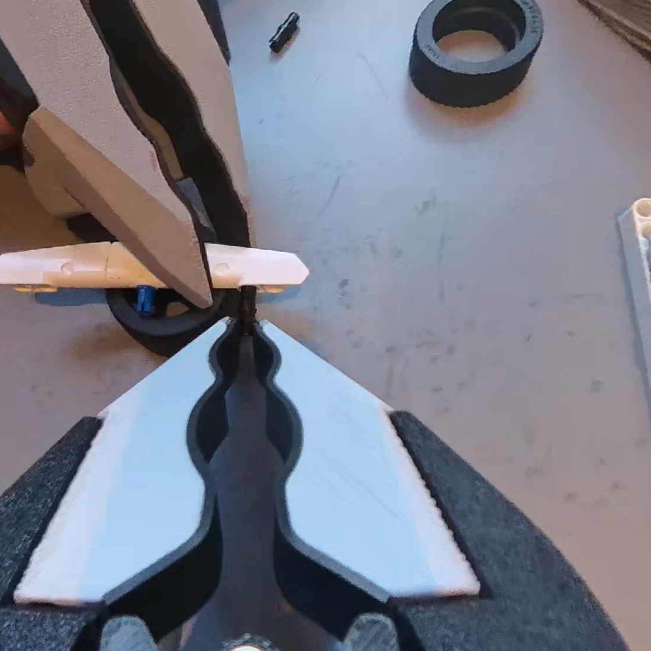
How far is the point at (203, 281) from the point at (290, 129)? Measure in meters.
Approximately 0.087m.
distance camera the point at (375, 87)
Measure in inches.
Approximately 7.8in.
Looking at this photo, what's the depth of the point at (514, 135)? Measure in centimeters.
Approximately 18.9cm.
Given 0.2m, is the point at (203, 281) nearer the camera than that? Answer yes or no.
Yes.
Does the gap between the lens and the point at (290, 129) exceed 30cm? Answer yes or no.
No.
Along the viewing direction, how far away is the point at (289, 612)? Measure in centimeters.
Approximately 13.1cm.
